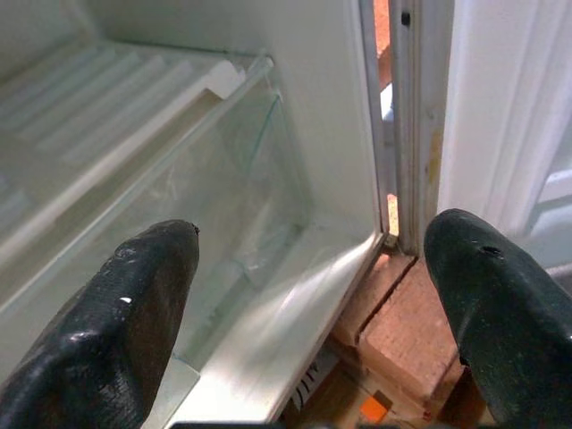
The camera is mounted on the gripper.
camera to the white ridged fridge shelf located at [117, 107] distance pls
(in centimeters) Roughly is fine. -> 28
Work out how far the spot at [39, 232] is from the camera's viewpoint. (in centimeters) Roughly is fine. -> 22
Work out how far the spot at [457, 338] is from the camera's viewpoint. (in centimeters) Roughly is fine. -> 9
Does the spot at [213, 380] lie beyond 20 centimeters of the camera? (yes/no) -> Yes.
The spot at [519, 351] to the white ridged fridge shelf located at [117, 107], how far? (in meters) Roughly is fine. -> 0.29
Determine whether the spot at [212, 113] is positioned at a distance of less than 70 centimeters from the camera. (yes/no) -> Yes.
